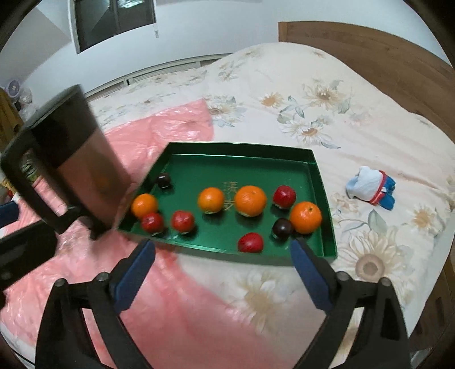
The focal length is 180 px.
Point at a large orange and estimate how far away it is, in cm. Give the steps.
Position in the image: (250, 199)
Edge pixels: (234, 201), (266, 201)
Span in pixels = 266 − 234 = 32 px
Actual span ≈ 4.5 cm
Distance from the camera = focal length × actual span ÷ span in pixels = 180 × 4.5 ÷ 32 = 25.3 cm
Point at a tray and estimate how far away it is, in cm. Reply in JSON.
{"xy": [195, 167], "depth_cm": 33.5}
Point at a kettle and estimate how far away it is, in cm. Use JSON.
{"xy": [97, 183], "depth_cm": 21.5}
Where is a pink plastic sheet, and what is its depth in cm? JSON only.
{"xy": [181, 325], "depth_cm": 14.0}
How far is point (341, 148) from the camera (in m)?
0.336
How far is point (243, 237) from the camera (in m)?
0.204
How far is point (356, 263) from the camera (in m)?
0.172
